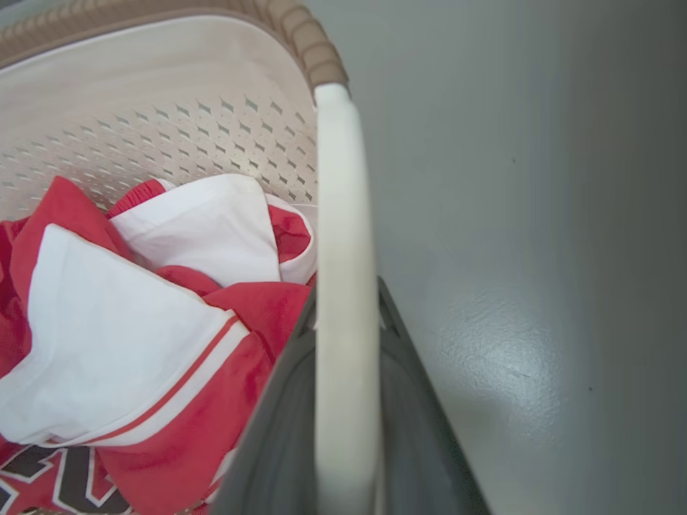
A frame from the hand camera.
Could you estimate how far the spot at (21, 479) is from the camera?
approximately 16.2 cm

Checking: how far is the spot at (191, 368) from my camera right now?
approximately 17.9 cm

Report the depth value at the spot at (491, 341).
approximately 21.1 cm

What depth does the camera see the spot at (103, 244) at?
approximately 19.1 cm

Any idea how far the spot at (21, 479) is from the spot at (53, 252)?
approximately 11.5 cm

I want to know how far the spot at (602, 111) is from the camera.
approximately 20.7 cm

